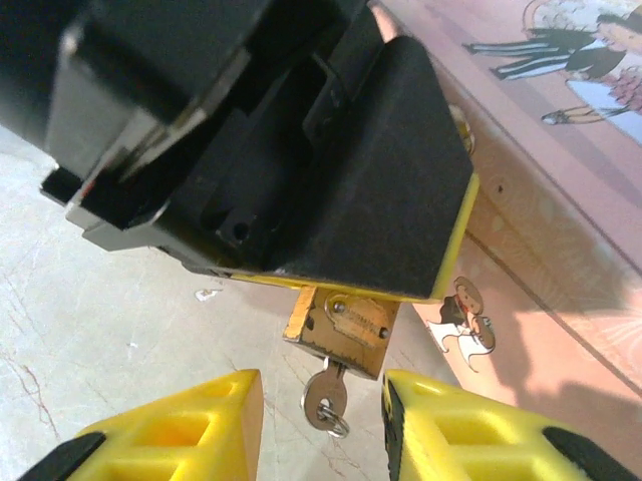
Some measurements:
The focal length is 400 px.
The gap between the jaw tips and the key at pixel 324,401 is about 9 mm.
